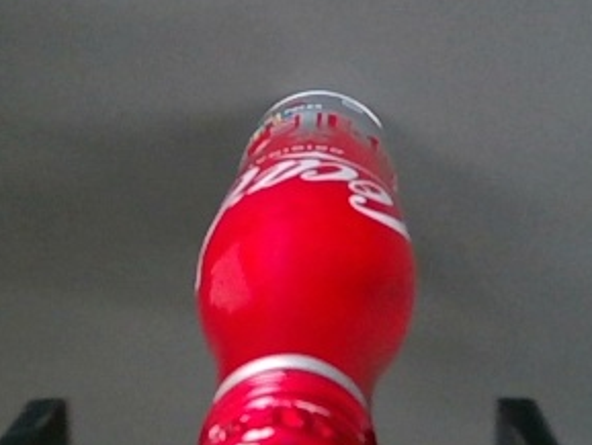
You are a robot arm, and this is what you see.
* **viewer distance to the upright bottle at (300, 341):** 0.140 m
* **viewer distance to the spot at pixel (429, 93):** 0.279 m
* **viewer distance to the spot at pixel (371, 441):** 0.127 m
